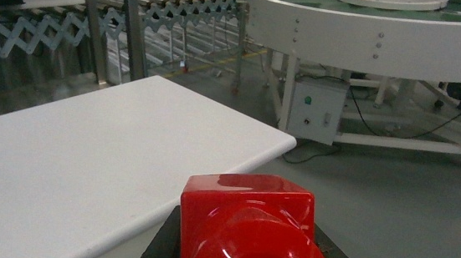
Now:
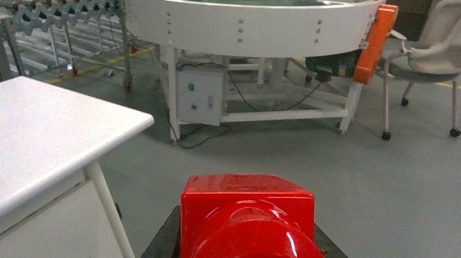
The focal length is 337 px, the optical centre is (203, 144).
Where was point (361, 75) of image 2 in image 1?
out of view
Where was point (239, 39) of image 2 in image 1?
[375, 55]
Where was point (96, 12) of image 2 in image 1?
[218, 13]
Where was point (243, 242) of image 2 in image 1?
on the gripper
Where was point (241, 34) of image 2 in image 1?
[378, 50]
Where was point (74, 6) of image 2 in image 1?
[198, 6]
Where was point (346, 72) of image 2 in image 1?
out of view
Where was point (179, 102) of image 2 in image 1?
[291, 114]
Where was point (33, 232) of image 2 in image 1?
hidden
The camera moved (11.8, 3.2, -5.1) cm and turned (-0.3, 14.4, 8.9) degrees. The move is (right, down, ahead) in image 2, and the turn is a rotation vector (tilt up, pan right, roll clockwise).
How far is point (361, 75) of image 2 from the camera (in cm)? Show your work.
In image 1: out of view, so can't triangulate
Depth ≈ 186.6 cm
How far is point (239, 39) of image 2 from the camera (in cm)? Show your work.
In image 1: (375, 55)
Lens distortion: small
Without the rotation = (375, 55) rotated by (0.3, -14.4, -8.9) degrees = (265, 43)
Parallax in x = 265 − 239 = 26 px
Pixels from centre = 265 − 203 = 62 px
Depth = (focal length × move right − pixels from centre × move ahead) ÷ parallax = (337 × 11.8 − 62 × (-5.1)) ÷ 26 = (3976.6 − (-316.2)) ÷ 26 = 4292.8 ÷ 26 = 165.1 cm
